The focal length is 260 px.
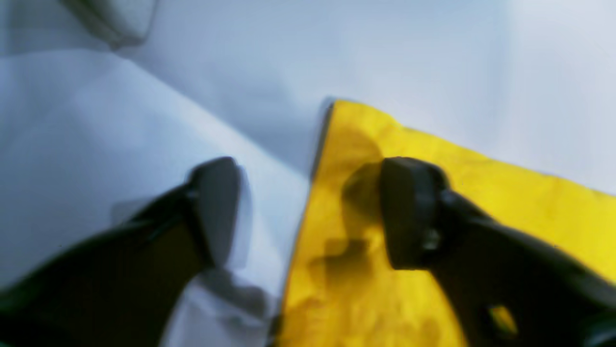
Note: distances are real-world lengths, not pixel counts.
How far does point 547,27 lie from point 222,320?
0.213 m

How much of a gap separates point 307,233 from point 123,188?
0.289 ft

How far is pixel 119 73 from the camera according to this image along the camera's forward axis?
129mm

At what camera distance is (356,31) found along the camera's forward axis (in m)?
0.132

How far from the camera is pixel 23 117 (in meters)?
0.126

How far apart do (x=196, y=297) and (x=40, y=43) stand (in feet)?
0.499

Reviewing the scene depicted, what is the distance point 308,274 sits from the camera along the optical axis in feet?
0.384

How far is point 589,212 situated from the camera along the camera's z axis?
0.396ft

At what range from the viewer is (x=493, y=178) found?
0.402 feet

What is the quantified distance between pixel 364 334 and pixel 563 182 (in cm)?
11.7

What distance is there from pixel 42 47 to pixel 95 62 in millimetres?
31

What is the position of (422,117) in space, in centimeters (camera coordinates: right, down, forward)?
(5.3, -2.8, 12.5)

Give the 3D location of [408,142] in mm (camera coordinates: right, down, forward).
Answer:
(45, -16, 124)

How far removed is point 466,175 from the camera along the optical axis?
12.3 centimetres

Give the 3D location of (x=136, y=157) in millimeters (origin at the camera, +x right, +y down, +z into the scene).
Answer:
(-83, -9, 123)

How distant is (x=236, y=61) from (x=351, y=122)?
6.5 centimetres

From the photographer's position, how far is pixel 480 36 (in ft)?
0.430

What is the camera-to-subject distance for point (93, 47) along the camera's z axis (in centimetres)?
13.1
